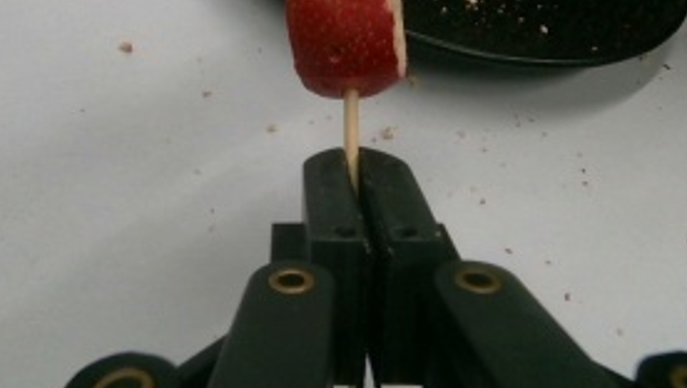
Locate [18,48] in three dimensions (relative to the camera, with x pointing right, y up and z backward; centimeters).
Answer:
(-10.3, 4.6, -15.9)

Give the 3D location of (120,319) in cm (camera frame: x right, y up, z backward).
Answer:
(-5.2, -2.9, -12.4)

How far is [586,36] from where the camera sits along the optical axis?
19.9cm

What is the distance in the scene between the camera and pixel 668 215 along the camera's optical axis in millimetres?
183

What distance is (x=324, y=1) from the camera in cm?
8.4

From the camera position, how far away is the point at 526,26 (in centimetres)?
20.1

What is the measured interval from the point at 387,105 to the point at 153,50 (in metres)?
0.080

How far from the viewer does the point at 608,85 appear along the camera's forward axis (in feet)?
0.704

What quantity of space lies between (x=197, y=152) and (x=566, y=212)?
11.4cm

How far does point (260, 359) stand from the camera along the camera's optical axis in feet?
0.191

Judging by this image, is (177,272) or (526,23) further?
(526,23)

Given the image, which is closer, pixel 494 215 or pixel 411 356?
pixel 411 356

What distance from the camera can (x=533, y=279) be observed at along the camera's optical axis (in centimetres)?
15.7

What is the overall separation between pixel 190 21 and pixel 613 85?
162 millimetres

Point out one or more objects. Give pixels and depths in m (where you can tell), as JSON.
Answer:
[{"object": "red fruit slice", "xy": [344, 16], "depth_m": 0.086}, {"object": "thin wooden skewer", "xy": [347, 133]}]

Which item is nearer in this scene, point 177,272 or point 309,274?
point 309,274

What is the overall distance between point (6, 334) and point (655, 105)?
22.7cm

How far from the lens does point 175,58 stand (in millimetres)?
172
